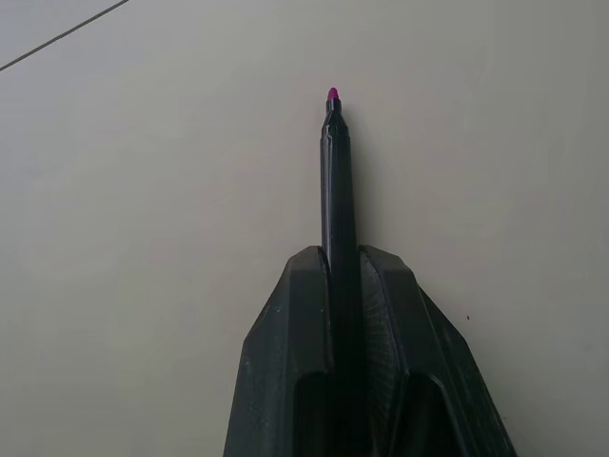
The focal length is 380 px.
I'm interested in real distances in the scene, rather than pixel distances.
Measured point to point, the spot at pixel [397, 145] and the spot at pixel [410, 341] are 71 millimeters apart.
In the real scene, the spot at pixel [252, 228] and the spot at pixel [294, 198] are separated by 15 millimeters, point to point.
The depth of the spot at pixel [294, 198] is 110 millimeters.
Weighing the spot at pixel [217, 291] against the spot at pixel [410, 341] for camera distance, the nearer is the spot at pixel [410, 341].
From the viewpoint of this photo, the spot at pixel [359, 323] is 82 millimeters away.
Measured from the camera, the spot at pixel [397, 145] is 116 millimeters away.
